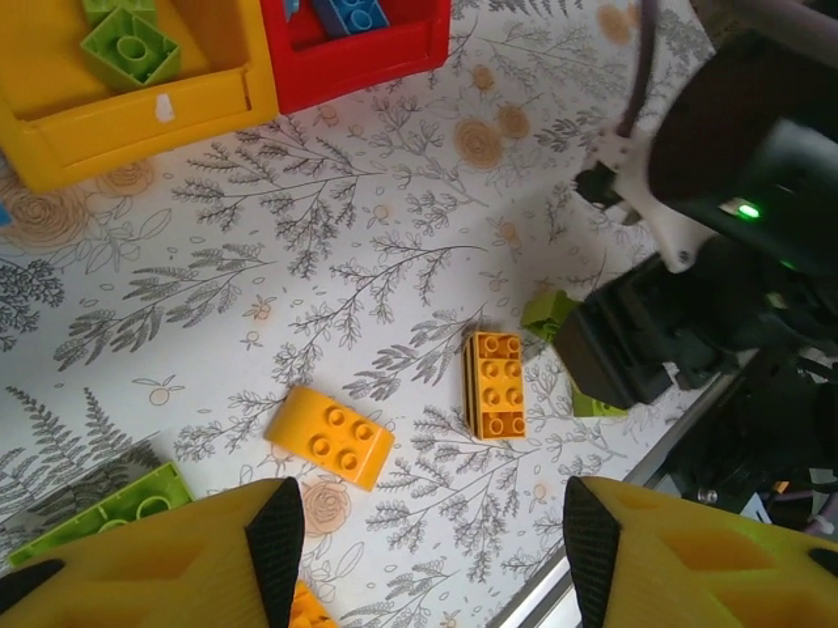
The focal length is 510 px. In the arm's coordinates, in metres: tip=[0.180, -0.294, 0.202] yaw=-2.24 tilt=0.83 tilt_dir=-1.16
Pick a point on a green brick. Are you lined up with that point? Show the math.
Green brick: pixel (131, 45)
Where the gripper would land if lowered vertically: (264, 470)
Offset right in the image ≈ -0.081 m
Offset up in the image ≈ 0.202 m
Image right, in the arm's axes = (cos(yaw), sin(yaw)) = (cos(-2.24), sin(-2.24)) = (-0.620, -0.784)
Image up, in the arm's axes = (-sin(yaw), cos(yaw)) = (0.784, -0.620)
Move = offset right × image right + offset up × image up = -0.081 × (-0.620, -0.784) + 0.202 × (0.784, -0.620) = (0.209, -0.062) m
New position = tip + move = (0.180, -0.294) + (0.209, -0.062) = (0.389, -0.356) m
Distance to move = √(0.209² + (-0.062)²) = 0.218 m
Lined up (within 0.02 m)? 0.218 ≥ 0.02, so no
